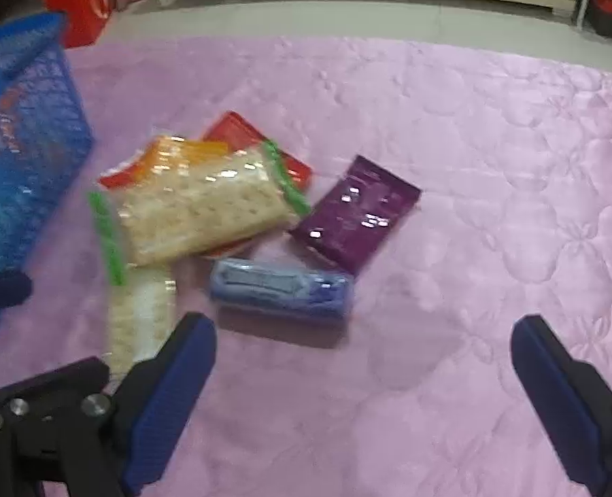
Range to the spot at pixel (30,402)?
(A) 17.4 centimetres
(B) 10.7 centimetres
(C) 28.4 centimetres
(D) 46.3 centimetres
(B) 10.7 centimetres
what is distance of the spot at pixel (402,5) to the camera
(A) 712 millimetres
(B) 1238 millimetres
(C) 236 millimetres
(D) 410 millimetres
(B) 1238 millimetres
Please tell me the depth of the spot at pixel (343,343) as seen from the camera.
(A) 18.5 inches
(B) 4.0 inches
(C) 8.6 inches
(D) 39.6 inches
(C) 8.6 inches
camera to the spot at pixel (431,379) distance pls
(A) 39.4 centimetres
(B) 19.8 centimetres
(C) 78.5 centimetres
(B) 19.8 centimetres
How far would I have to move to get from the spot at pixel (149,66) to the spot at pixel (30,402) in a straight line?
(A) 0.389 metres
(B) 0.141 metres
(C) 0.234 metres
(A) 0.389 metres
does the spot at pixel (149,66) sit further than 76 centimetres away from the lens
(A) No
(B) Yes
(A) No
